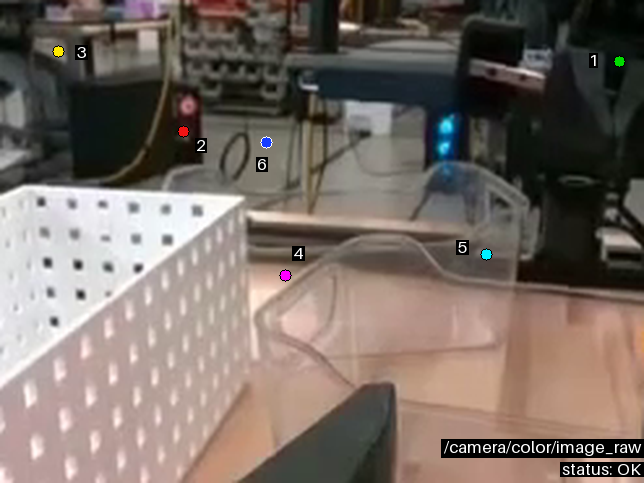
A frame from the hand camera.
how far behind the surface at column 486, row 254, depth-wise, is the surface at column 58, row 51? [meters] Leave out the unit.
4.14
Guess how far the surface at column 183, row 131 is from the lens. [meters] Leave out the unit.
4.71
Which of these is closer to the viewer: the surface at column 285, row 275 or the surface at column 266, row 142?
surface at column 285, row 275
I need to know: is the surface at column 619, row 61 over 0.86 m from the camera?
no
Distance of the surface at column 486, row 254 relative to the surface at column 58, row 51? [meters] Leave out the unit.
4.52
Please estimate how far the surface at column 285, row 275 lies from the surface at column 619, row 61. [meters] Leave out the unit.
0.37
